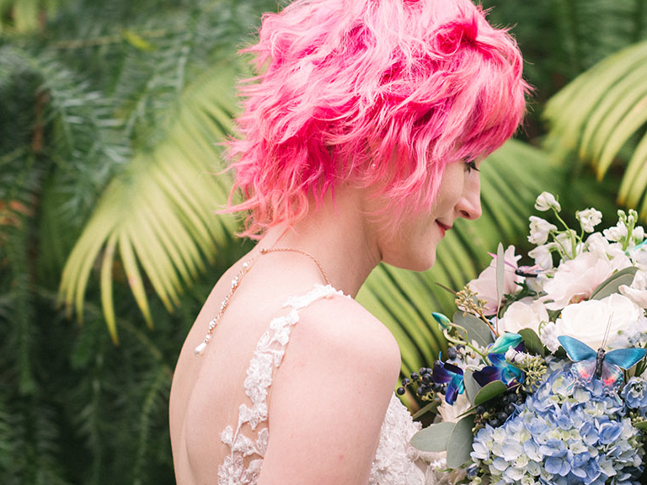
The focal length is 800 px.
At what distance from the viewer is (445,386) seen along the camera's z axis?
3.19 feet

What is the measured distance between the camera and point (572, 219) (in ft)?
6.69

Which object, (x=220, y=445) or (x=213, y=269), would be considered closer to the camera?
(x=220, y=445)

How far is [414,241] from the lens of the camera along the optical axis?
94 cm

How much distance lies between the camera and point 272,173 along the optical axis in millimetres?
958

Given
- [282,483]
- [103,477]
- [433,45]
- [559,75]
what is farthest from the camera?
[559,75]

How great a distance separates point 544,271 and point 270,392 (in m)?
0.40

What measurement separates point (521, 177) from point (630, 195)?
1.14ft

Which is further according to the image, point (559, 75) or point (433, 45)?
point (559, 75)

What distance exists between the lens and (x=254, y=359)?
32.7 inches

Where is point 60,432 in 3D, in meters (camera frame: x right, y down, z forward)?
(-0.65, 0.47, 2.05)

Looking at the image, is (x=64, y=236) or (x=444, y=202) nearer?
(x=444, y=202)

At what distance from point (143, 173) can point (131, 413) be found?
56 centimetres

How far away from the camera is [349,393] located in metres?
0.75

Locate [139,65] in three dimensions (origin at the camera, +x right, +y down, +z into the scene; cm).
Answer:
(-40, -39, 188)

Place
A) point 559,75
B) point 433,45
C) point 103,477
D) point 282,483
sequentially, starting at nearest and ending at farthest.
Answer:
1. point 282,483
2. point 433,45
3. point 103,477
4. point 559,75

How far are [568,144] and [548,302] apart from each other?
2.54 ft

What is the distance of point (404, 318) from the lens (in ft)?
5.10

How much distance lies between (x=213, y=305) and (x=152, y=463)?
1.03 m

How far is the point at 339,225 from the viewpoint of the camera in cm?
95

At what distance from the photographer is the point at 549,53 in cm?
265

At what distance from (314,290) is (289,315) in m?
0.04

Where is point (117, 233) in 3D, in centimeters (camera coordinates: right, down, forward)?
(-38, -1, 155)
